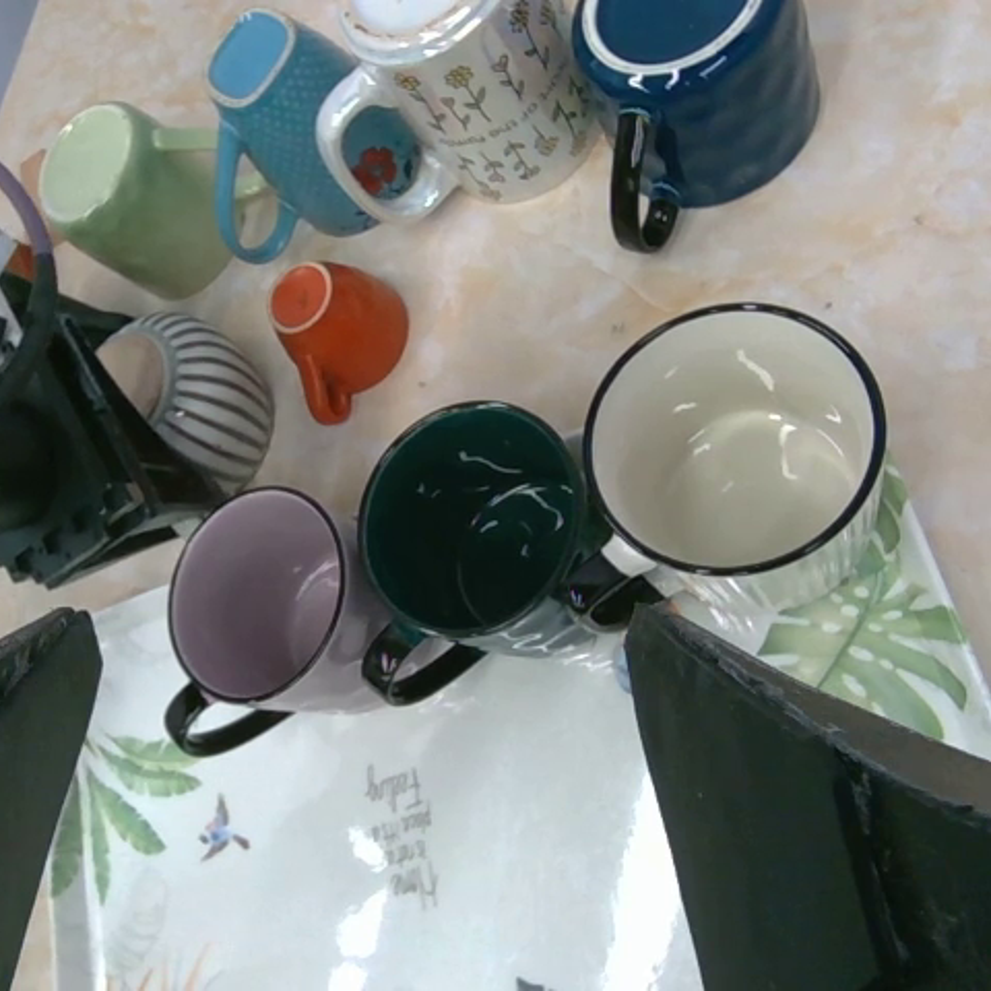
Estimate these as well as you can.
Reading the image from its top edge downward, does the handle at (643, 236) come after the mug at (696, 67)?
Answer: yes
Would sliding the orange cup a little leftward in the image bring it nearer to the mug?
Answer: no
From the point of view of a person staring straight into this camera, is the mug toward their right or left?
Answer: left
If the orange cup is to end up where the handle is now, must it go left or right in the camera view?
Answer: right
